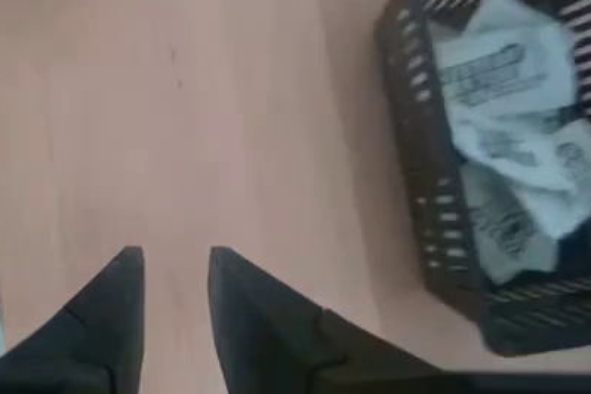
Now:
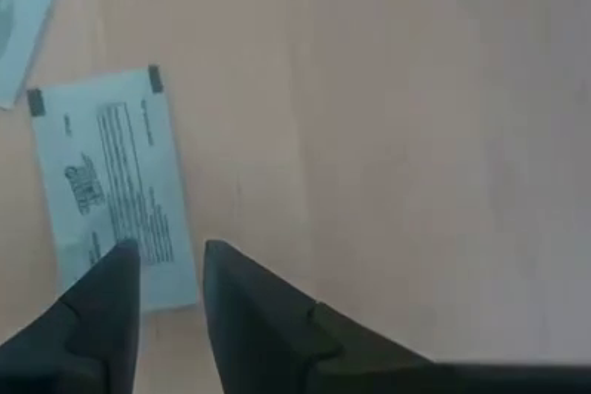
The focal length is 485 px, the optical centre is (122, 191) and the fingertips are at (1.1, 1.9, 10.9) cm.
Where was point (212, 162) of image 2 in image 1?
[15, 295]
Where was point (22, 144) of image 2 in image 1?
out of view
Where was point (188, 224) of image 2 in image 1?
[2, 330]
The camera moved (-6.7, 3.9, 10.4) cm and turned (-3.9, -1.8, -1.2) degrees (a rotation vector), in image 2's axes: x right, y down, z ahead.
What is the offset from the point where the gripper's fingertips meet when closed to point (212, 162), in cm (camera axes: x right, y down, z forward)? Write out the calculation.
Match in image 1: (15, 295)
Lens distortion: small
Corrected for the turn = (15, 295) rotated by (3.9, 1.8, 1.2) degrees = (30, 258)
Parallax in x = 30 - 212 = -182 px
Pixels from centre = 30 - 122 = -92 px
Depth = (focal length * move right - pixels from centre * move ahead) / parallax = (485 * (-6.7) - (-92) * 10.4) / (-182) = (-3249.5 - (-956.8)) / (-182) = -2292.7 / (-182) = 12.6 cm
Right of the camera = (x - centre x) * depth / focal length = (212 - 122) * 12.6 / 485 = 2.3 cm
Down from the camera = (y - centre y) * depth / focal length = (162 - 191) * 12.6 / 485 = -0.8 cm
Offset = (right, down, depth) - fingertips = (2.3, -0.8, 12.6) - (1.1, 1.9, 10.9) = (1.2, -2.7, 1.7) cm
Would closing now pinch that exact spot? no
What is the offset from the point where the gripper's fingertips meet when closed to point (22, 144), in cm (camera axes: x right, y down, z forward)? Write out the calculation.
Match in image 1: out of view, so can't triangulate
Depth by eye: about 12.5 cm
Right of the camera = (x - centre x) * depth / focal length = (22 - 122) * 12.5 / 485 = -2.6 cm
Down from the camera = (y - centre y) * depth / focal length = (144 - 191) * 12.5 / 485 = -1.2 cm
Offset = (right, down, depth) - fingertips = (-2.6, -1.2, 12.5) - (1.1, 1.9, 10.9) = (-3.7, -3.1, 1.6) cm
Would closing now pinch that exact spot? no
